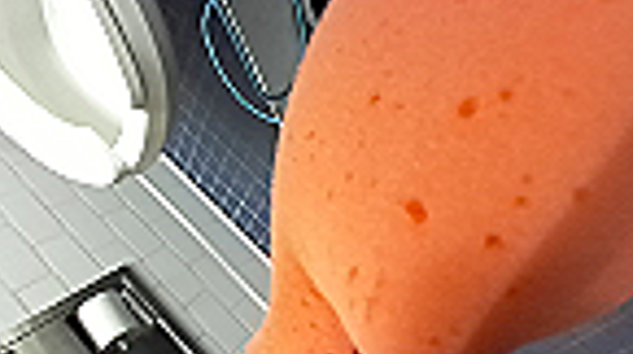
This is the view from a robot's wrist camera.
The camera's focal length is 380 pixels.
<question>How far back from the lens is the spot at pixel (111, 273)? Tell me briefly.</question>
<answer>About 88.0cm.</answer>
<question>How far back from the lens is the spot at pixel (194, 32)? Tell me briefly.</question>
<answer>About 88.7cm.</answer>
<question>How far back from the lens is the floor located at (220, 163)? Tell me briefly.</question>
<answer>About 100.8cm.</answer>
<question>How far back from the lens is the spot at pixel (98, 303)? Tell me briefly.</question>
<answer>About 82.0cm.</answer>
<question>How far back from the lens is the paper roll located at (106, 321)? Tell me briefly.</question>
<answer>About 80.4cm.</answer>
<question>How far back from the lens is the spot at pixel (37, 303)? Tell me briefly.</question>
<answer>About 81.1cm.</answer>
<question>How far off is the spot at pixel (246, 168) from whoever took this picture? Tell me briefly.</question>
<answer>Maybe 96.2cm.</answer>
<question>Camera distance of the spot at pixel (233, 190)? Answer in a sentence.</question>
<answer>It's 102.4cm away.</answer>
